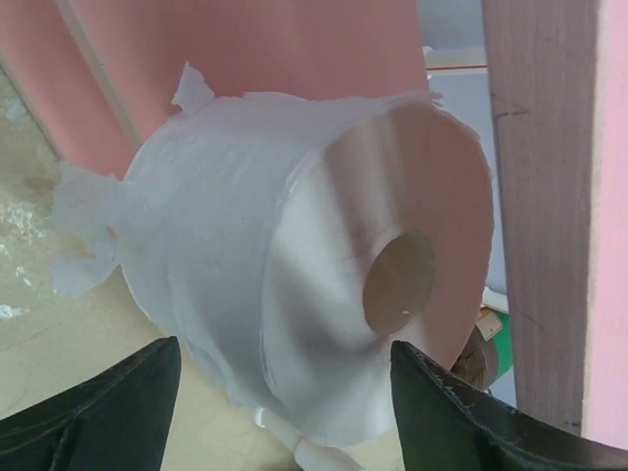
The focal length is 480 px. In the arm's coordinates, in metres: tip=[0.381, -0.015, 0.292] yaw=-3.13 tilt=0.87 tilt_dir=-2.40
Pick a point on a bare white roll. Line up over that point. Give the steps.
Bare white roll: pixel (280, 185)
Where the gripper would land: (40, 212)
Offset right in the image ≈ -0.013 m, after correcting for the viewing angle (in raw pixels, the point is right of the landing spot)
Offset up in the image ≈ 0.052 m
Image right, in the arm's axes = (cos(yaw), sin(yaw)) = (cos(-3.13), sin(-3.13)) = (-1.000, -0.012)
Image up, in the arm's axes = (-sin(yaw), cos(yaw)) = (0.012, -1.000)
Move = offset right × image right + offset up × image up = -0.013 × (-1.000, -0.012) + 0.052 × (0.012, -1.000) = (0.014, -0.052) m
Goal = tip + move = (0.381, -0.015) + (0.014, -0.052) = (0.395, -0.067) m
Length of the move = √(0.014² + (-0.052)²) = 0.054 m
Lined up before the move (within 0.02 m)? 0.054 ≥ 0.02, so no
